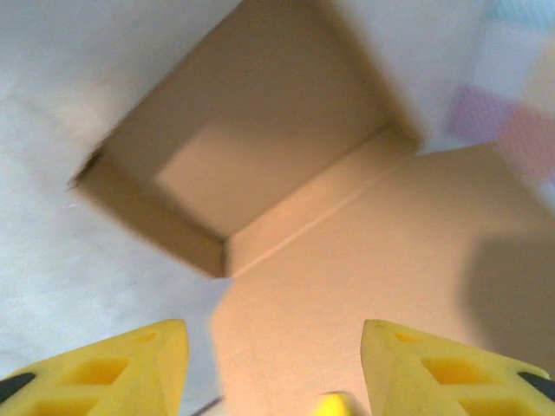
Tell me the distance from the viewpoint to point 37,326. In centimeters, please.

About 33.2 cm

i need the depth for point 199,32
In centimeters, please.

About 25.5 cm

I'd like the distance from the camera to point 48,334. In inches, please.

About 13.7 in

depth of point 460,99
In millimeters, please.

About 528 mm

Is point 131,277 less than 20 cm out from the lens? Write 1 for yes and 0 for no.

0

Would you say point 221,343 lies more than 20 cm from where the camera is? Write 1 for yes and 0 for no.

1

